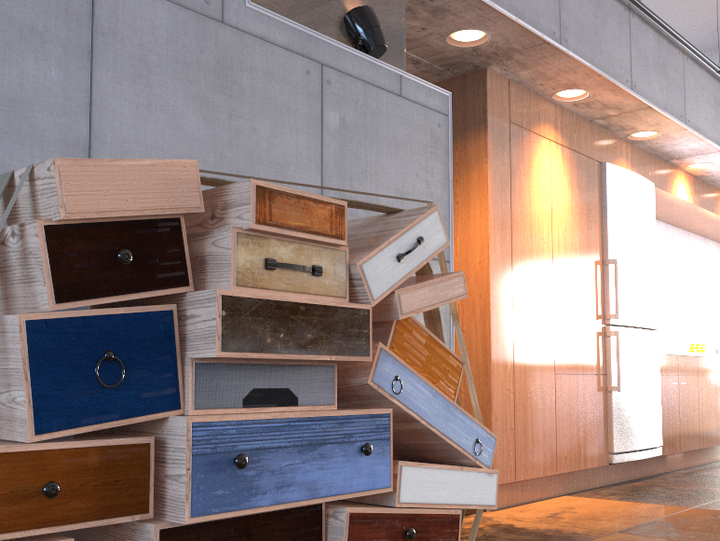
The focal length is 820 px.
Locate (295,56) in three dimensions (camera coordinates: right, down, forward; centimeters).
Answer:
(-25, -81, 320)

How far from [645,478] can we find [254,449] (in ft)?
18.0

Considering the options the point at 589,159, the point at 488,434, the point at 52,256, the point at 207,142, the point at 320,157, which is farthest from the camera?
the point at 589,159

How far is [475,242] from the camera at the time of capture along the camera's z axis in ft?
16.8

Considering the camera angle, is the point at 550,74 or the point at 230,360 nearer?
the point at 230,360

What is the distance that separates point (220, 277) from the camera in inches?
74.7

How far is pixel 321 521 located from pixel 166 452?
1.67ft

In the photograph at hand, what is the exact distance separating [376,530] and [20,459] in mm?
996

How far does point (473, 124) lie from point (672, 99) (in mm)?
1917

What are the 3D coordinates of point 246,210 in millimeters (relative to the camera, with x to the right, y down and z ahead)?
(-262, -138, 1912)

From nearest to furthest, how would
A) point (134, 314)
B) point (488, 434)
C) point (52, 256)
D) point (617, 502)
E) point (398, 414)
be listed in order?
point (52, 256)
point (134, 314)
point (398, 414)
point (488, 434)
point (617, 502)

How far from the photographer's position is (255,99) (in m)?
3.02

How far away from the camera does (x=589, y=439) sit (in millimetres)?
5836

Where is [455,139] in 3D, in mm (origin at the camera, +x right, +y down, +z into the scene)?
(607, -827, 5297)

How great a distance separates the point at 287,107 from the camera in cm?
314

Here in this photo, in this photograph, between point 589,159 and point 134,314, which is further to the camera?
point 589,159

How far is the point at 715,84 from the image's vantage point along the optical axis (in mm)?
7013

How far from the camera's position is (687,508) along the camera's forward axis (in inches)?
196

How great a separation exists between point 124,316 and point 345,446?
699 mm

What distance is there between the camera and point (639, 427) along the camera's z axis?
250 inches

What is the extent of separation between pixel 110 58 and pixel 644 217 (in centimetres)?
517

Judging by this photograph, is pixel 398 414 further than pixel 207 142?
No

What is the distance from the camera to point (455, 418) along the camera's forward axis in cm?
252
